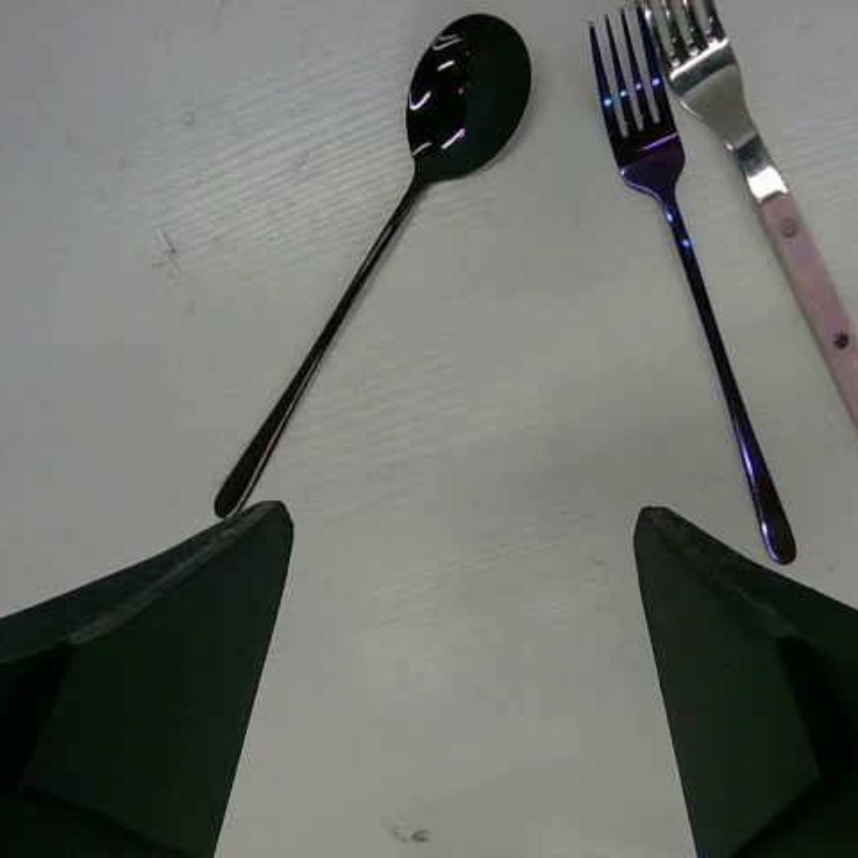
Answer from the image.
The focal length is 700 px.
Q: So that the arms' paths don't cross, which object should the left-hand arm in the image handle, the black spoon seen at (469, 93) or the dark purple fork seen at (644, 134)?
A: The black spoon.
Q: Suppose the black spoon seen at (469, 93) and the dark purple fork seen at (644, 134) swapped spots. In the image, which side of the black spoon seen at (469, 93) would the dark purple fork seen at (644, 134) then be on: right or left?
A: Left.
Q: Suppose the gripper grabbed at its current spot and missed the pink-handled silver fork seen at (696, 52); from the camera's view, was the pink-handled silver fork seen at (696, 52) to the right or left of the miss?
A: Right.
